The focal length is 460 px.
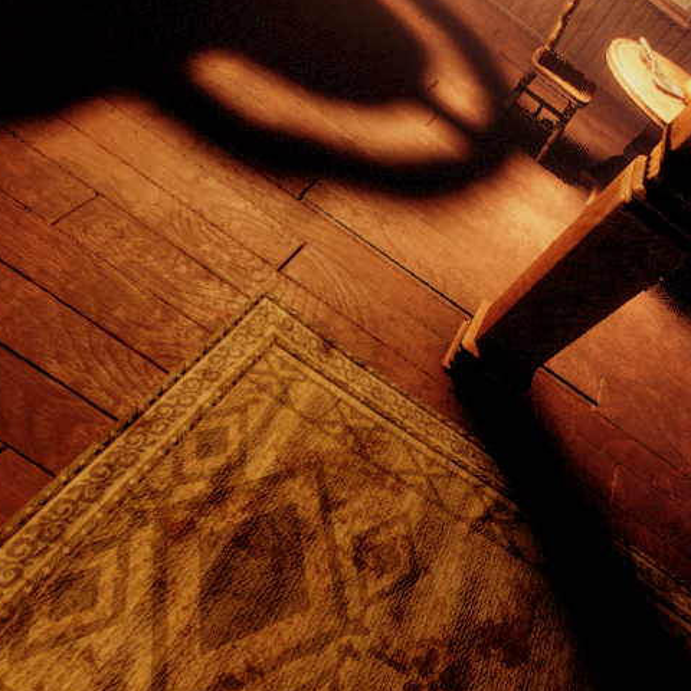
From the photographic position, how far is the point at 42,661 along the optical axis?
45.9 inches

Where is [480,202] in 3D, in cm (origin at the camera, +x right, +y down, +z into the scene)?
(92, -96, 317)

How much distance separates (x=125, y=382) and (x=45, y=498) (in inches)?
17.7

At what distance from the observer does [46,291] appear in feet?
5.79

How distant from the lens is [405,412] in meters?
1.98

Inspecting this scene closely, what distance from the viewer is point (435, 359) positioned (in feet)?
7.38

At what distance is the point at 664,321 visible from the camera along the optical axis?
3223 mm

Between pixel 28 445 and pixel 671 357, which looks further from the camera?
pixel 671 357

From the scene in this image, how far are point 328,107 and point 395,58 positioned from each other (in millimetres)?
1157

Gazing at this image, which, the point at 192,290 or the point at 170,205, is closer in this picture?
the point at 192,290

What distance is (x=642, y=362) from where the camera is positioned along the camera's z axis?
286cm

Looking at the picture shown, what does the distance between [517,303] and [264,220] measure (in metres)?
1.28

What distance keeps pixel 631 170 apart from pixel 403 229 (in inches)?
51.9

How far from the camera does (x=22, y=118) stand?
2174mm

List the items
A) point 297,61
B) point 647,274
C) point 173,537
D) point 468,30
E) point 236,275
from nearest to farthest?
point 173,537, point 647,274, point 236,275, point 297,61, point 468,30

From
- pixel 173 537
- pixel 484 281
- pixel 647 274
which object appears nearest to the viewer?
pixel 173 537

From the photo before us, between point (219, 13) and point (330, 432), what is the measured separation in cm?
265

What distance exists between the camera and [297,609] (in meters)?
1.42

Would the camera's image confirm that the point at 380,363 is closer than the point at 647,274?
No

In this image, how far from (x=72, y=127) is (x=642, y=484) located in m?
3.27

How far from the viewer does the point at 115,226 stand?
2030 millimetres

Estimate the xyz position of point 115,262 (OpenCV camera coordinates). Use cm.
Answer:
(-91, -32, 193)

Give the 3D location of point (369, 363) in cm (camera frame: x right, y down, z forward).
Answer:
(11, 9, 209)
